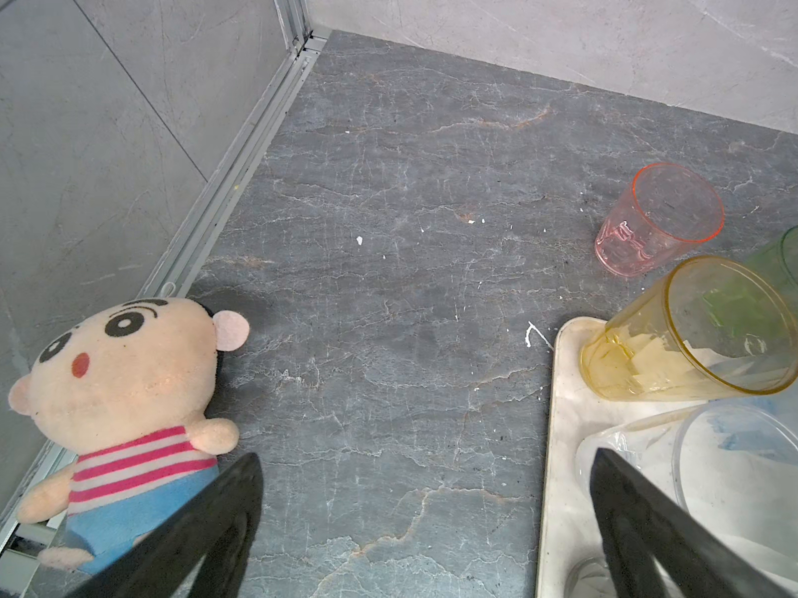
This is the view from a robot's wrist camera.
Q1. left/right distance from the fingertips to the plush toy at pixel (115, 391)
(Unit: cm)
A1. left: 20 cm

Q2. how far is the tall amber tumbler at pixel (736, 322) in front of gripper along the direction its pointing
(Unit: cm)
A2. approx. 13 cm

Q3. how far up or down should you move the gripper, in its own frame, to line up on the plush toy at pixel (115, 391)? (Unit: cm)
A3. down: 7 cm

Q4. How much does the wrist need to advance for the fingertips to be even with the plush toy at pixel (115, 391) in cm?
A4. approx. 10 cm

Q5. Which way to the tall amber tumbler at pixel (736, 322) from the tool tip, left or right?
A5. right

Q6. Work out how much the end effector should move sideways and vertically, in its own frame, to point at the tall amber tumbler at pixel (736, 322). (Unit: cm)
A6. right: 21 cm and down: 4 cm

